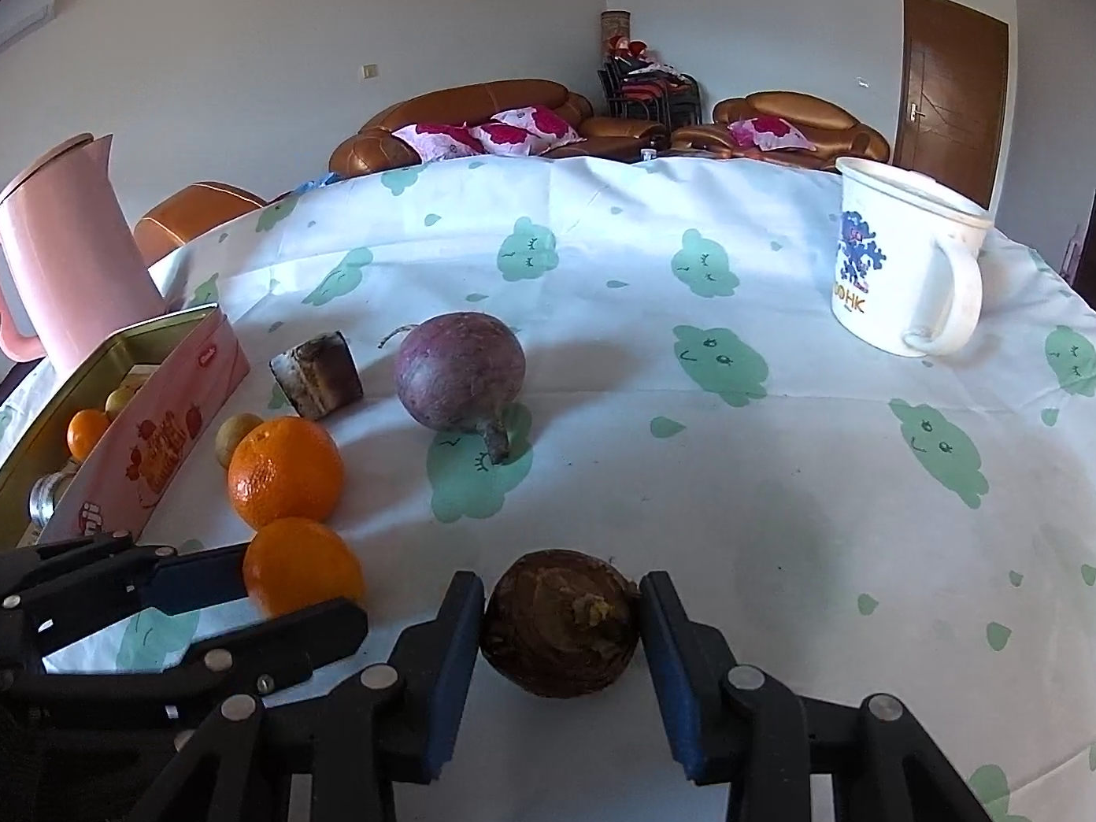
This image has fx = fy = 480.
What does the brown round fruit measure across?
A. 11mm B. 20mm C. 68mm D. 37mm
D

How far from the camera would you say the brown round fruit is?
A. 64mm B. 106mm
B

